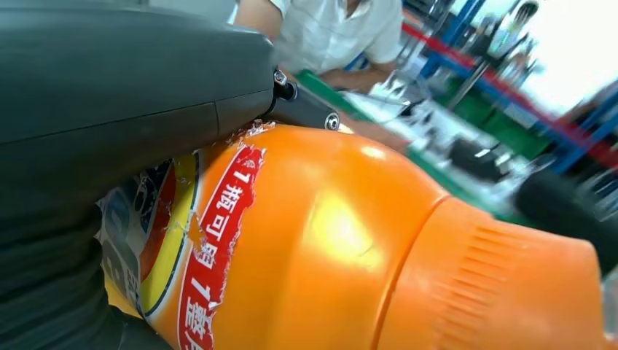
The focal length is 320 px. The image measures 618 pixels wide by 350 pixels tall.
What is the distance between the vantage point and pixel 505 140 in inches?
63.63
